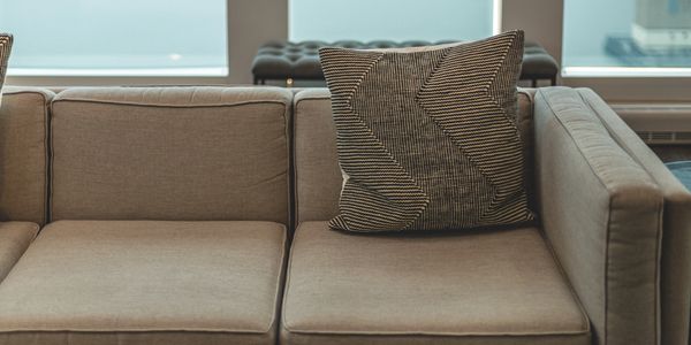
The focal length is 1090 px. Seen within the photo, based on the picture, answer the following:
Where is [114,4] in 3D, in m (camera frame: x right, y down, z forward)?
(-0.96, -0.70, 4.52)

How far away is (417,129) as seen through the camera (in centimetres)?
255

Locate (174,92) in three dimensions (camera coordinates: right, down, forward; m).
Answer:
(-0.44, -0.21, 2.78)

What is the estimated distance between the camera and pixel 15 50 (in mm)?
4578

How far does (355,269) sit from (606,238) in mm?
574

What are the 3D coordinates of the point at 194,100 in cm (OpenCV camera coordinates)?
(-38, -18, 275)

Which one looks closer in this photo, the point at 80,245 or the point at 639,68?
the point at 80,245

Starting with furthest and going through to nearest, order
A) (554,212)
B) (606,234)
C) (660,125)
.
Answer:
(660,125) → (554,212) → (606,234)

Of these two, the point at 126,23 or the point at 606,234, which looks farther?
the point at 126,23

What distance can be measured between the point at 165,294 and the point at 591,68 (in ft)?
9.19

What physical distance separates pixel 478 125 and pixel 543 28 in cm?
205

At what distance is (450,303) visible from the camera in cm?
219

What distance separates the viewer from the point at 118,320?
2143mm

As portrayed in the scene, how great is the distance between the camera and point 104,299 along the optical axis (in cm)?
223

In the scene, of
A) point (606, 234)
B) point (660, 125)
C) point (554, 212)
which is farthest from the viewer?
point (660, 125)

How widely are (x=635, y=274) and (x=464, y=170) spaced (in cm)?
58

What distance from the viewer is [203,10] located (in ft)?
14.9

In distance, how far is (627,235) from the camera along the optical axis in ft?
6.67

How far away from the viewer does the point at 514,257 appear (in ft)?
8.00

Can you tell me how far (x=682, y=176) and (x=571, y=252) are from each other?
570 mm

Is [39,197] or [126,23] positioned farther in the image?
[126,23]

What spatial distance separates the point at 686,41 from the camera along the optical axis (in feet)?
14.9

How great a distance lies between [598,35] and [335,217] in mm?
2283
